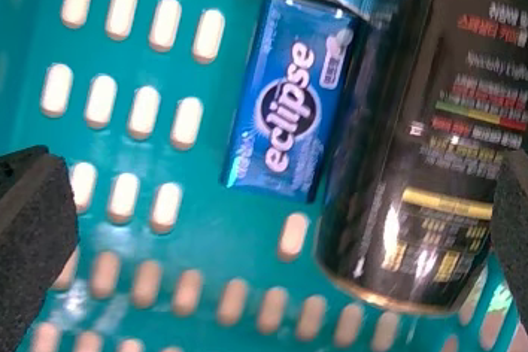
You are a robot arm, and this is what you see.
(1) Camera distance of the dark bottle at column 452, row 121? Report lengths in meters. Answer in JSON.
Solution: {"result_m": 0.186}
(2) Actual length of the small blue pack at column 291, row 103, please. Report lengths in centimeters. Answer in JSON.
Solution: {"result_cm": 7.5}
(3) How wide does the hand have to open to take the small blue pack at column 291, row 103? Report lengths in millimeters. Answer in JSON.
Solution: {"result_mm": 37}
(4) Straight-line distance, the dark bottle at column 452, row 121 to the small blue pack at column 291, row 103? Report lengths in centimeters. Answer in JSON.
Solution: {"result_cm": 6.4}
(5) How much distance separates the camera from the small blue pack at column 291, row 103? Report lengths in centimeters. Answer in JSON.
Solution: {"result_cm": 22.1}
